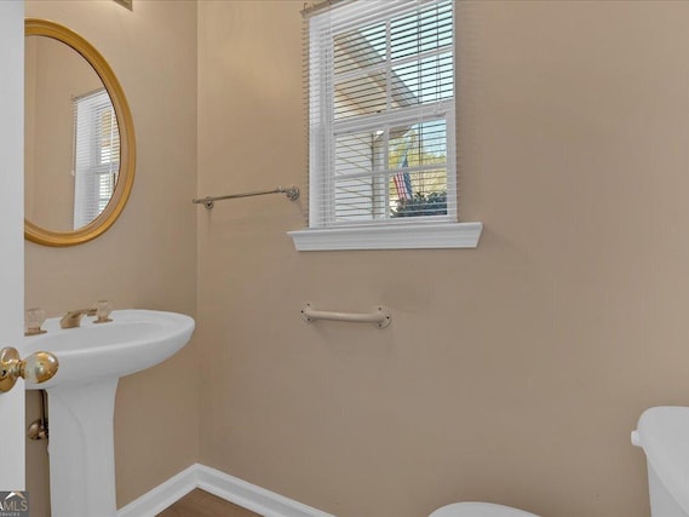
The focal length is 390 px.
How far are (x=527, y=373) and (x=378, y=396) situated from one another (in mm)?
533

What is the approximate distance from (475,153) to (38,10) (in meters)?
1.57

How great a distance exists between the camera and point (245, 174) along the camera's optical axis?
5.79 ft

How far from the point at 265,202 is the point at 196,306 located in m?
0.66

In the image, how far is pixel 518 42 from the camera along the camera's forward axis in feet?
4.05

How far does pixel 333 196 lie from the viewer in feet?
5.23

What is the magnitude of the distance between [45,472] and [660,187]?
214cm

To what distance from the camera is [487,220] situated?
1.28 meters

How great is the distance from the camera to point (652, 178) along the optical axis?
1075mm

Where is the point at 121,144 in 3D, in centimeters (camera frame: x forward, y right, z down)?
(158, -92, -47)

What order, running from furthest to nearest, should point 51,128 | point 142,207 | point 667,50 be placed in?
1. point 142,207
2. point 51,128
3. point 667,50

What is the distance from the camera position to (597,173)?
1133 millimetres

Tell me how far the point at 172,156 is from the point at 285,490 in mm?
1587

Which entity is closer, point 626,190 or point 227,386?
point 626,190

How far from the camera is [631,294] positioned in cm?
110

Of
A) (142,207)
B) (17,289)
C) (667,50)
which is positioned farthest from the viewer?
(142,207)

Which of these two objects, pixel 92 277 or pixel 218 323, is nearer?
pixel 92 277

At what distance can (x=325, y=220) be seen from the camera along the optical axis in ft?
5.24

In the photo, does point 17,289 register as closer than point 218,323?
Yes

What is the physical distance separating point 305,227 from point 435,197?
536 millimetres

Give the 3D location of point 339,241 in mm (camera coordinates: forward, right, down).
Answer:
(1503, -20, -66)

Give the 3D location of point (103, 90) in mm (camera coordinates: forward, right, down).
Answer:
(1529, -966, -674)

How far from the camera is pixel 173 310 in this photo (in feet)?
5.87
